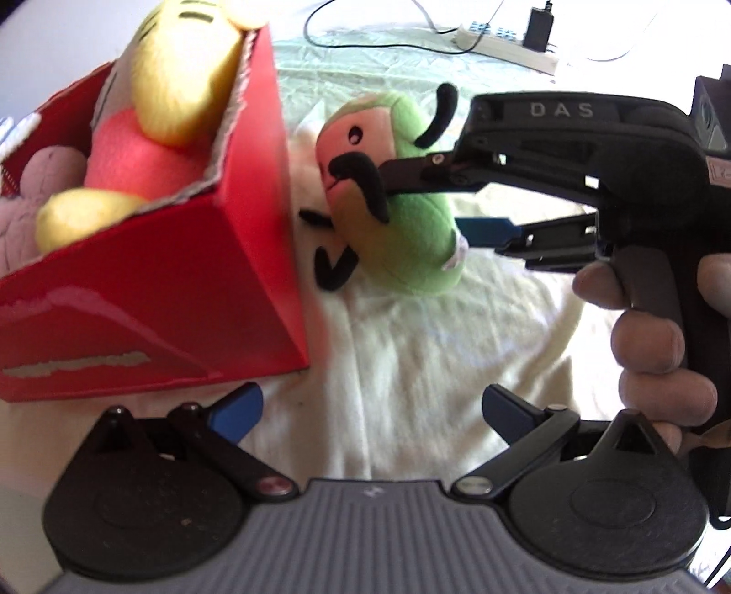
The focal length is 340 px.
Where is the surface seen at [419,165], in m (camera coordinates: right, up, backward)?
(0.018, 0.059, -0.135)

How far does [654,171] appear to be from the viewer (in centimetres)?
6.9

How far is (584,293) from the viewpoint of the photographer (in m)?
0.112

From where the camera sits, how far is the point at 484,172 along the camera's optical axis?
11.0cm

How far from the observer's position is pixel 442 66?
347mm

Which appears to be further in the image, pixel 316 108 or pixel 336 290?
pixel 316 108

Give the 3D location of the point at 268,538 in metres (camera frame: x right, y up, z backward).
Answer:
(-0.018, -0.038, -0.044)

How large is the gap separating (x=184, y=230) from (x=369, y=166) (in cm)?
8.9

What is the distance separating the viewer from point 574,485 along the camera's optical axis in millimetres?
54

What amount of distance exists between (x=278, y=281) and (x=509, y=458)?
100 mm

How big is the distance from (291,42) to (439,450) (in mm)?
552

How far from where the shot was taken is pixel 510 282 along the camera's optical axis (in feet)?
0.671

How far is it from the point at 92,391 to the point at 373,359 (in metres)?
0.174

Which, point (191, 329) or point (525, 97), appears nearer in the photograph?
point (525, 97)

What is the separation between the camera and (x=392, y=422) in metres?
0.164

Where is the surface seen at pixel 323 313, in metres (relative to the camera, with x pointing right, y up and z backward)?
(-0.030, -0.005, -0.190)

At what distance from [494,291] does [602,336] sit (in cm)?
8.3

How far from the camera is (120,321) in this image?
0.093m

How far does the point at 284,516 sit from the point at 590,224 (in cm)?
17.9

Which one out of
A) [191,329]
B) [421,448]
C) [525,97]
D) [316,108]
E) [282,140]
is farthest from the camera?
[316,108]

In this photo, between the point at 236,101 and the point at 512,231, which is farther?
the point at 512,231

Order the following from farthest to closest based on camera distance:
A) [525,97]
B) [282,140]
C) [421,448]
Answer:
[282,140] > [421,448] > [525,97]

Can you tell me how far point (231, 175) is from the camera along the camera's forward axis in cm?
7.3
